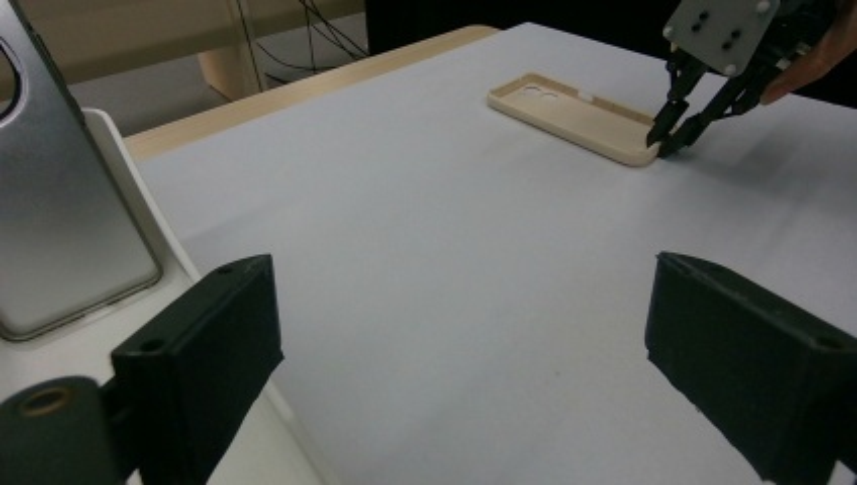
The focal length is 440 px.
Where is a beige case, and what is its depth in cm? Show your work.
Location: (585, 118)
Endpoints: (497, 87), (658, 148)
Apparent size = sqrt((658 - 497)^2 + (148 - 87)^2) = 172 px
Actual size: about 16.9 cm
Distance from the camera = focal length * actual size / apparent size = 440 * 16.9 / 172 = 43.2 cm
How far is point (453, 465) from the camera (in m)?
0.189
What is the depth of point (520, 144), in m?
0.388
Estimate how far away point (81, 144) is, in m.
0.226
